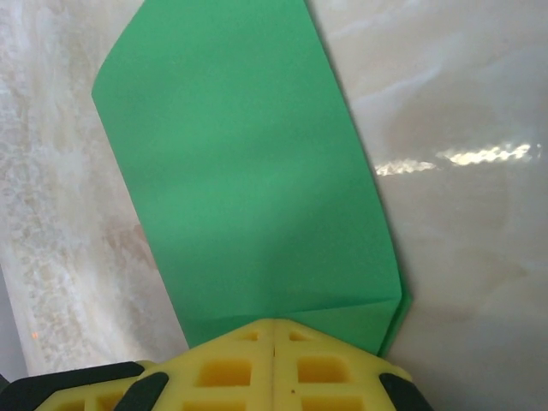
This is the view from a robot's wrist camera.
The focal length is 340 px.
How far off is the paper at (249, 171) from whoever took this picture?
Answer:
About 90 mm.
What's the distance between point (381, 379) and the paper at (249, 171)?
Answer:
About 57 mm.
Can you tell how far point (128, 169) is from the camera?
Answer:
About 136 mm.
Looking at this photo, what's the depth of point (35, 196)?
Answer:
About 260 mm.
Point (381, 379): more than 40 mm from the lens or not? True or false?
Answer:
True.
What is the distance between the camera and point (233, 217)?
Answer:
About 99 mm.
